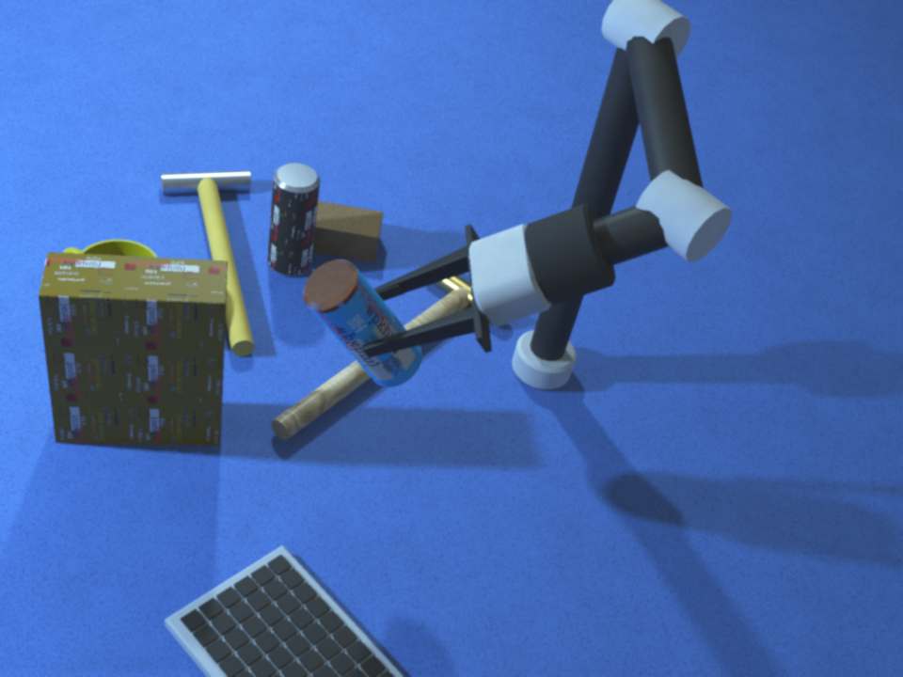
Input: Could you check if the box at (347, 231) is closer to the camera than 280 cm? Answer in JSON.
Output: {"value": true}
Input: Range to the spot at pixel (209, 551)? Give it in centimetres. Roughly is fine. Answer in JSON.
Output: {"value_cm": 106}
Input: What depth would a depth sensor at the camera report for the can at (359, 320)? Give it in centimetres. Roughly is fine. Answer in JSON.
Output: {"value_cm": 96}
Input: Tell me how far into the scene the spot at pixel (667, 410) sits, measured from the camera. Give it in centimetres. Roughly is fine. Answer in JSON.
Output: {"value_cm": 130}
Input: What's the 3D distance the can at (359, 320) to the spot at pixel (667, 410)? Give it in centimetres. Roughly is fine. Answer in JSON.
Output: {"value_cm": 48}
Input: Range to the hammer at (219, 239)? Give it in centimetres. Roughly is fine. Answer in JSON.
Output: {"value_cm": 134}
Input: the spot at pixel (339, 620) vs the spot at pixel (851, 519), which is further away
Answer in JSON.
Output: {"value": "spot at pixel (851, 519)"}
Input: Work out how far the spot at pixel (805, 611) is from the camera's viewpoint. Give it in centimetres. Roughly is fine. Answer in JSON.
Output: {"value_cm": 113}
